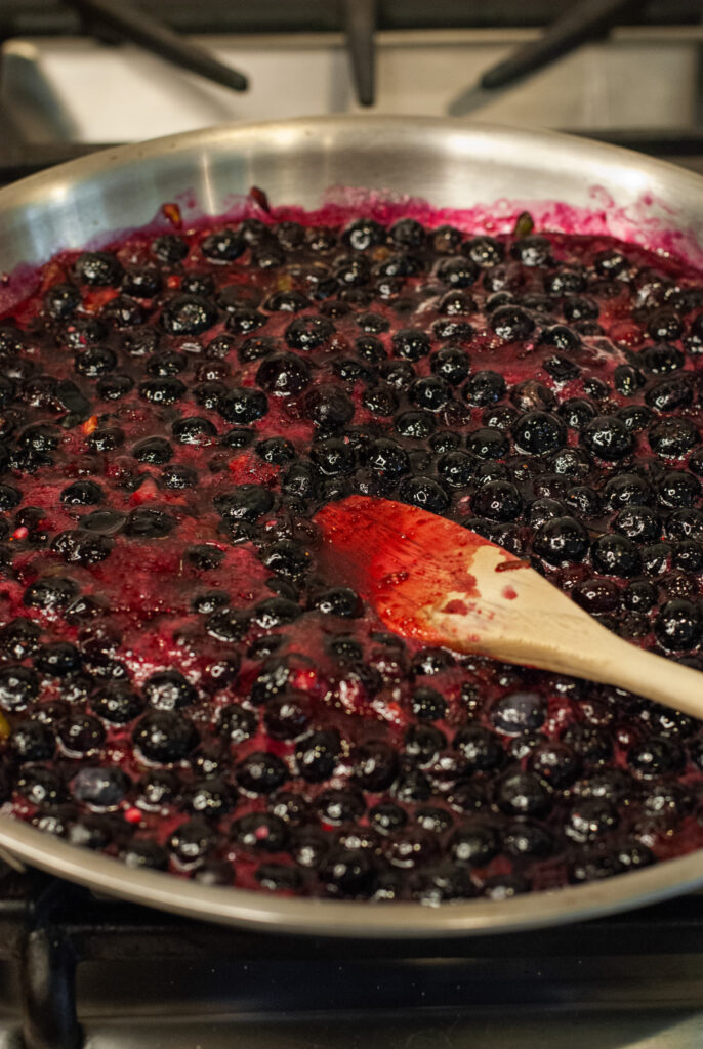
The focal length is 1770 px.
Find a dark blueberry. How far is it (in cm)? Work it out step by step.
Pixel: (164, 737)
Endpoints: (132, 732), (196, 742)
Span in the image = √((196 − 132)² + (742 − 732)²) = 65 px
True span ≈ 1.3 cm
Depth = focal length × true span ÷ span in the image = 1770 × 1.3 ÷ 65 = 35.4 cm
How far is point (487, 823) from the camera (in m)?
0.345
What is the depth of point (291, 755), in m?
0.357
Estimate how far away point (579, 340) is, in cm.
45.8
